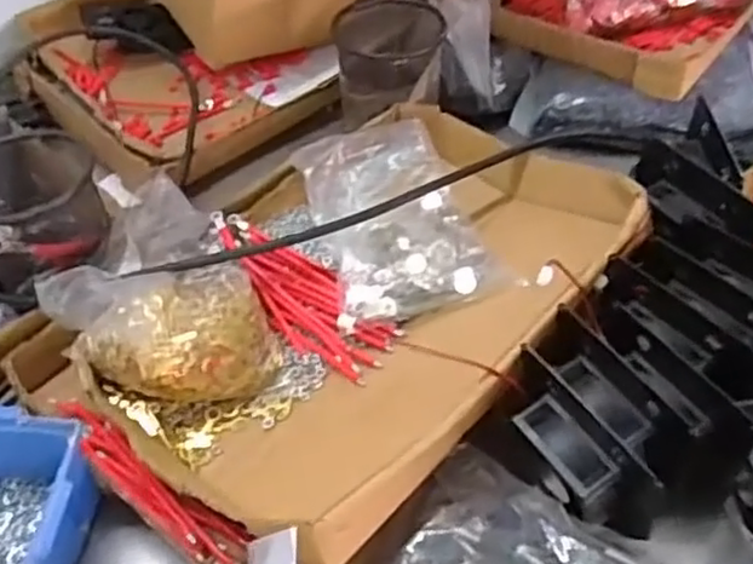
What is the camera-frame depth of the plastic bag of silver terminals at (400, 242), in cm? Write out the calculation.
Edges: (359, 128), (428, 312)
Physical size parallel to the image plane ≈ 13.4 cm
Size in pixels = √((428 − 359)² + (312 − 128)²) = 197 px
Focal length ≈ 790 px
Distance = focal length × physical size / size in pixels = 790 × 13.4 / 197 = 53.7 cm
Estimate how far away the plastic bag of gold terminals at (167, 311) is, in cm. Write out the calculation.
Edges: (125, 210), (271, 382)
Physical size parallel to the image plane ≈ 13.9 cm
Size in pixels = √((271 − 125)² + (382 − 210)²) = 226 px
Distance = focal length × physical size / size in pixels = 790 × 13.9 / 226 = 48.6 cm
